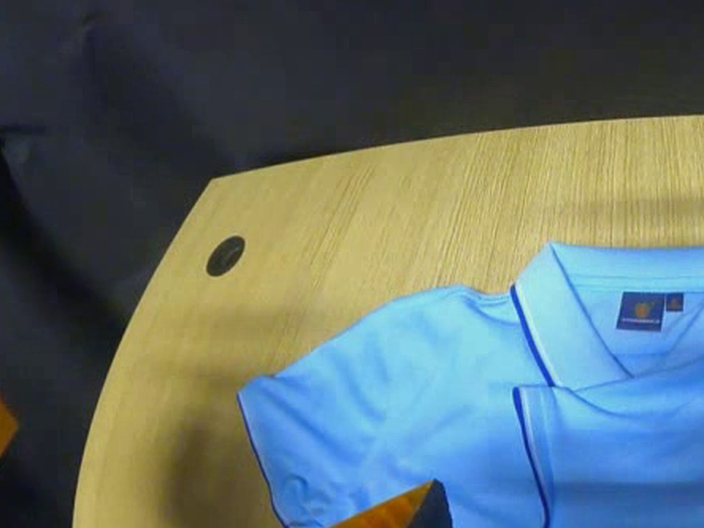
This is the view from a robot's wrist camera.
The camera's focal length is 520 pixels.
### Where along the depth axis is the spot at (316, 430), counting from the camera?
Looks like 337 mm.

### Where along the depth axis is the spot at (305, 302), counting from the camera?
Looks like 434 mm.

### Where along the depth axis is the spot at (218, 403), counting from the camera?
Looks like 417 mm.

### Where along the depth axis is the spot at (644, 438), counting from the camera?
Looks like 216 mm.

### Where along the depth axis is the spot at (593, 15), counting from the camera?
Looks like 291 mm.

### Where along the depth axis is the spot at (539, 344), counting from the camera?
Looks like 284 mm.

